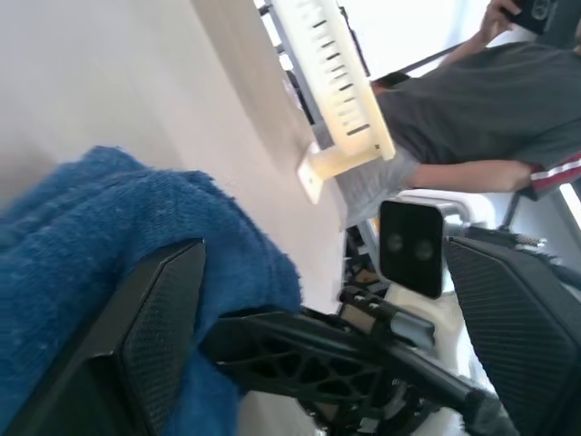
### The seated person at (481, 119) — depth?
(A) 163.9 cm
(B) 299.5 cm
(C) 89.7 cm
C

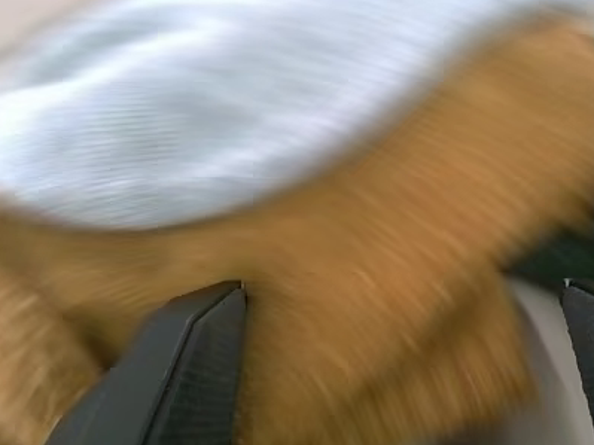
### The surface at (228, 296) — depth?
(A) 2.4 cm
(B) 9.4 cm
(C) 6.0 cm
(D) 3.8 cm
B

